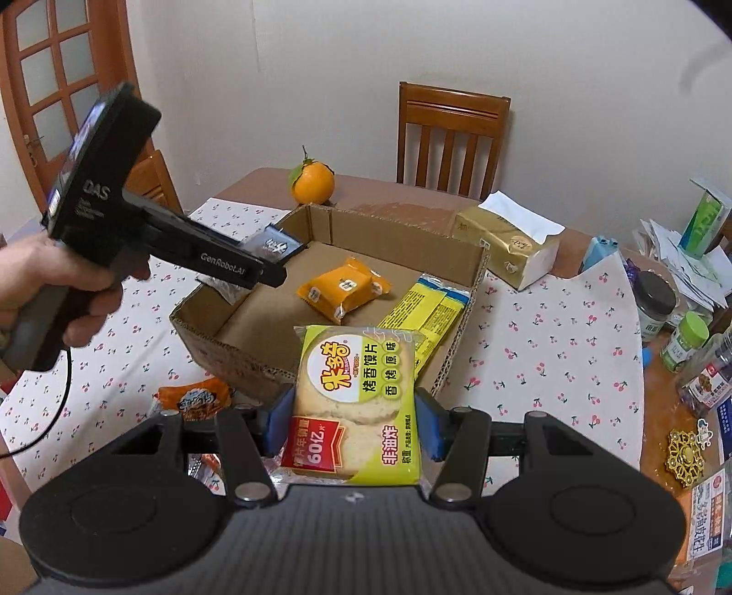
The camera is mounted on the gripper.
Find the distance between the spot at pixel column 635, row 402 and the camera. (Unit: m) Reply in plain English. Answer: Judging by eye, the spot at pixel column 635, row 402 is 0.275 m from the camera.
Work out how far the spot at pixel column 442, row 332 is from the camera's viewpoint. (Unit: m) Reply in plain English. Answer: The spot at pixel column 442, row 332 sits 0.341 m from the camera.
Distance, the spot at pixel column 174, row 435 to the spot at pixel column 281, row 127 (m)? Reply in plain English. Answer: distance from the spot at pixel column 174, row 435 to the spot at pixel column 281, row 127 is roughly 1.563 m
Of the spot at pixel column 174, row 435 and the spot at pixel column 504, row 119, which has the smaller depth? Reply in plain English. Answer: Between the spot at pixel column 174, row 435 and the spot at pixel column 504, row 119, the lens is nearest to the spot at pixel column 174, row 435.
